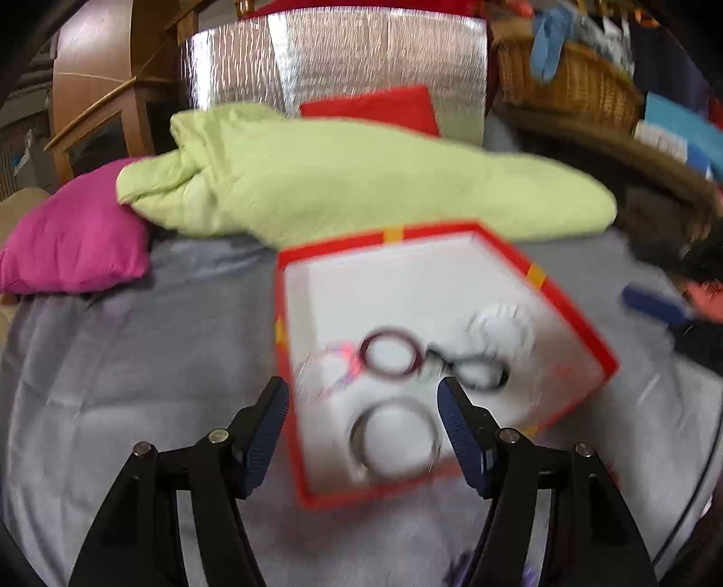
### What distance is there between the spot at (x=397, y=527) and the spot at (x=560, y=442)? Give it in centimeters. Return JSON.
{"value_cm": 13.2}

### Given the spot at (x=560, y=442) and the spot at (x=138, y=400), return the one closer to the camera. Return JSON.
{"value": "spot at (x=560, y=442)"}

### Work out how far the spot at (x=495, y=191) is from the camera's viewpoint. Give it in centimeters. Return JSON.
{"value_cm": 33.9}

### How far is the spot at (x=170, y=150) from me, looking through this camera? Give it in centimeters. Return JSON.
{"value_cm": 61.1}

